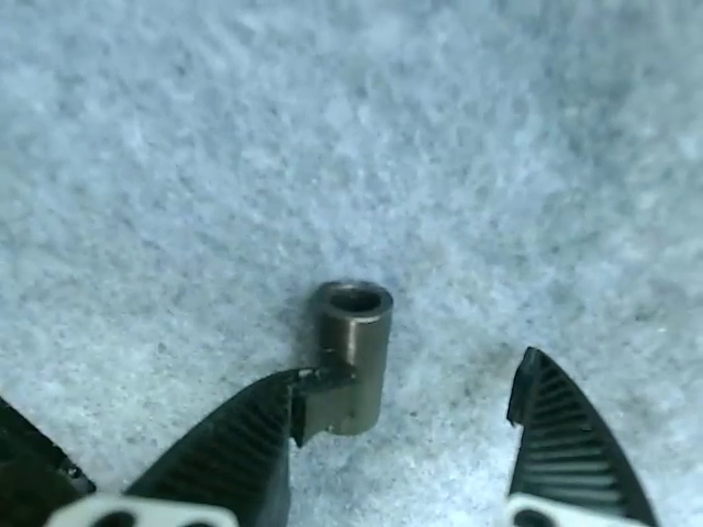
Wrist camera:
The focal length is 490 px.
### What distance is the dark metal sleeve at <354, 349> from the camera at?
about 10.5 cm

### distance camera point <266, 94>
about 9.4 cm

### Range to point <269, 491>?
about 8.2 cm

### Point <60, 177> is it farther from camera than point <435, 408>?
nope

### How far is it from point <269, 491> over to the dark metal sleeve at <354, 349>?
about 3.3 cm

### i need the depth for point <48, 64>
about 9.4 cm

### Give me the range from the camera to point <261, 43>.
about 9.0 cm

